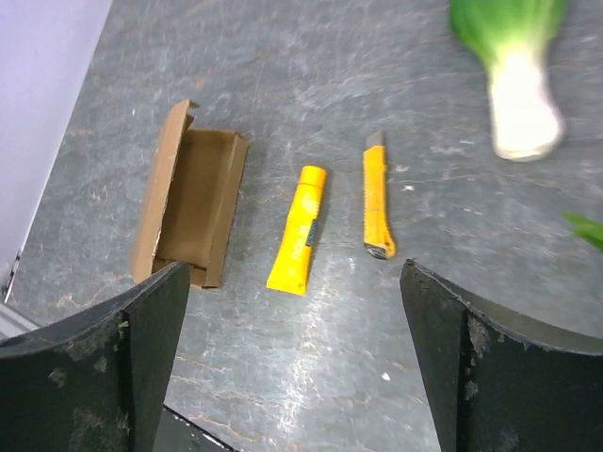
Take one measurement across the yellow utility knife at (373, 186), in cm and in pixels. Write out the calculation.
Real size ≈ 14.3 cm
Edge pixels: (368, 138), (381, 258)
Size in pixels = √((381 − 368)² + (258 − 138)²) = 121 px
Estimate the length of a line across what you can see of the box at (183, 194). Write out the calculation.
Real size ≈ 11.3 cm
Edge pixels: (147, 187), (234, 205)
Size in pixels = √((234 − 147)² + (205 − 187)²) = 89 px
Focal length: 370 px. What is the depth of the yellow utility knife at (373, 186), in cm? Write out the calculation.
Depth = focal length × real size ÷ size in pixels = 370 × 14.3 ÷ 121 = 43.7 cm
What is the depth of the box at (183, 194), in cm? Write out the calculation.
Depth = focal length × real size ÷ size in pixels = 370 × 11.3 ÷ 89 = 47.0 cm
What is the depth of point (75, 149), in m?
0.63
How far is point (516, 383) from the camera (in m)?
0.07
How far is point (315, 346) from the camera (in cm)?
41.7
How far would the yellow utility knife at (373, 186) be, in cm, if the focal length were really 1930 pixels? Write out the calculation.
Depth = focal length × real size ÷ size in pixels = 1930 × 14.3 ÷ 121 = 228.1 cm
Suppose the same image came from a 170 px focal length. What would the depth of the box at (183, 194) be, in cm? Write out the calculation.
Depth = focal length × real size ÷ size in pixels = 170 × 11.3 ÷ 89 = 21.6 cm
